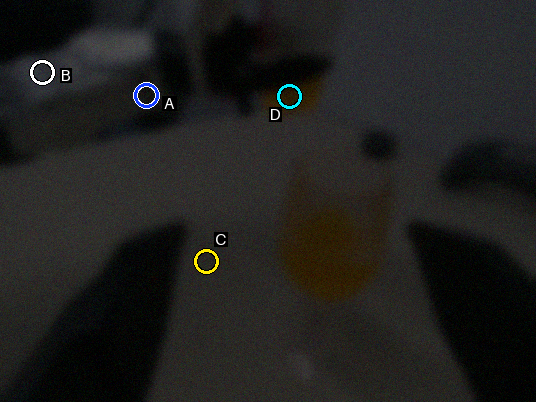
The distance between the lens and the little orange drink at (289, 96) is 28.1 centimetres.
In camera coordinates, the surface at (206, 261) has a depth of 38.0 centimetres.
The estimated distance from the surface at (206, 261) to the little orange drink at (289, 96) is 20.6 centimetres.
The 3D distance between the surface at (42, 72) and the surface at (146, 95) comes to 7.3 centimetres.
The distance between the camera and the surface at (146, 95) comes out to 26.8 centimetres.
